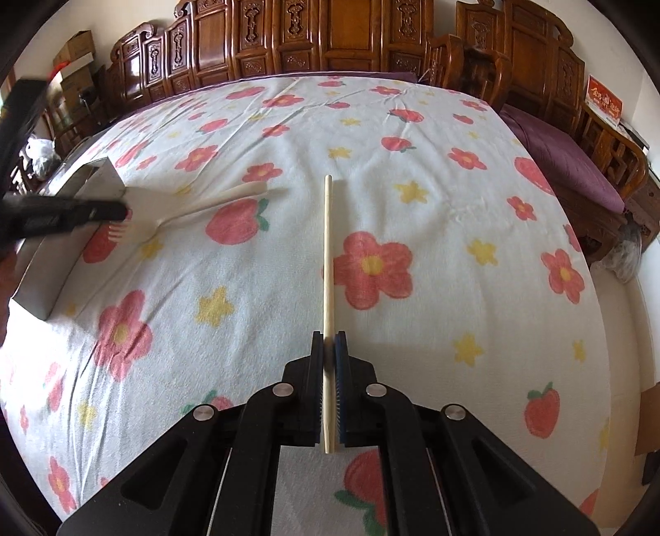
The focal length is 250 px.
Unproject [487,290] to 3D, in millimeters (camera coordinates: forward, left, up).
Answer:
(141, -102, -8)

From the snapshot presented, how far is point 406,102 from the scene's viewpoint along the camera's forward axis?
31.1cm

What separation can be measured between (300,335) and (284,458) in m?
0.07

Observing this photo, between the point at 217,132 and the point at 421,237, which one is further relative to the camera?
the point at 217,132

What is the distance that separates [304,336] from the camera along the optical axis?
0.435 feet

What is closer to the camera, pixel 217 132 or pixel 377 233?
pixel 377 233

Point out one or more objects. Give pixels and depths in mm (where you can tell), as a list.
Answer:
- flowered cloth (433, 198): 186 mm
- metal holder (93, 177)
- single chopstick (328, 256): 154 mm

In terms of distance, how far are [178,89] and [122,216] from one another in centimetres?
146.5

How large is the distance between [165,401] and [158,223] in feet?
0.51

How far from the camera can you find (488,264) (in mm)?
151

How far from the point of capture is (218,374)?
0.12m

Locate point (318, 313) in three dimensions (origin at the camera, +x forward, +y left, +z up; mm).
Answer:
(139, 6, -19)

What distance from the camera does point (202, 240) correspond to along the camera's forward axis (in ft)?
0.57

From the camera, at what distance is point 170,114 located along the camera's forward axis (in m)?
0.39

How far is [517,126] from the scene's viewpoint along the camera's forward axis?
1.551 feet

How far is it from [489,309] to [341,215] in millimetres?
119

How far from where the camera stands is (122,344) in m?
0.13

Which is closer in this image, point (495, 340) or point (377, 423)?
point (377, 423)
